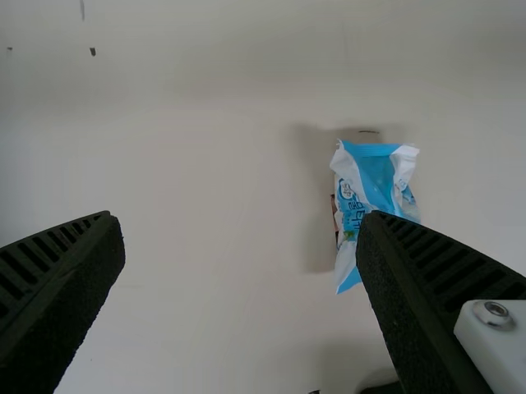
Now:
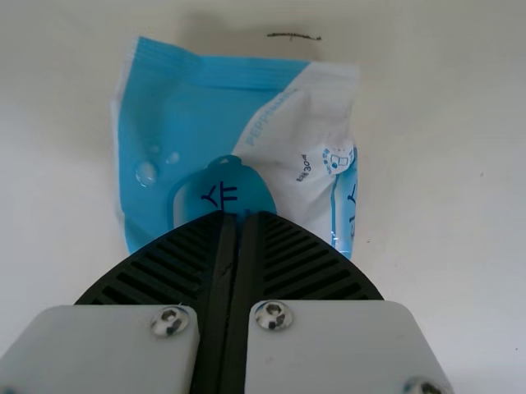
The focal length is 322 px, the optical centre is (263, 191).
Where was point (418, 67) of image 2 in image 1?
[413, 142]
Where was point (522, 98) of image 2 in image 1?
[451, 152]
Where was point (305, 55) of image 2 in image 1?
[371, 140]
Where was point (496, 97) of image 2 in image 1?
[442, 152]
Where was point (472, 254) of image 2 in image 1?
[451, 224]
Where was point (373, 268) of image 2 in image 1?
hidden
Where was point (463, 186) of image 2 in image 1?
[439, 191]
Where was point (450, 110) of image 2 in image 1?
[427, 158]
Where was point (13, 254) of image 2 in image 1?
[231, 256]
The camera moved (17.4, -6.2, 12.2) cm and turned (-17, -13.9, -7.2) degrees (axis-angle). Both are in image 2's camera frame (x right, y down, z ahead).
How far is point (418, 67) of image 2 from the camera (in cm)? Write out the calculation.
Match in image 1: (413, 142)
Lens distortion: small
Corrected for the turn = (413, 142) rotated by (17, 13.9, 7.2) degrees = (559, 49)
Parallax in x = 559 - 418 = 141 px
Pixels from centre = 559 - 263 = 296 px
Depth = (focal length * move right - pixels from centre * move ahead) / parallax = (322 * 17.4 - 296 * 12.2) / 141 = (5602.8 - 3611.2) / 141 = 1991.6 / 141 = 14.1 cm
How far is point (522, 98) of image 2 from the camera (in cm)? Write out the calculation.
Match in image 1: (451, 152)
Lens distortion: small
Corrected for the turn = (451, 152) rotated by (17, 13.9, 7.2) degrees = (612, 66)
Parallax in x = 612 - 522 = 90 px
Pixels from centre = 612 - 263 = 349 px
Depth = (focal length * move right - pixels from centre * move ahead) / parallax = (322 * 17.4 - 349 * 12.2) / 90 = (5602.8 - 4257.8) / 90 = 1345 / 90 = 14.9 cm
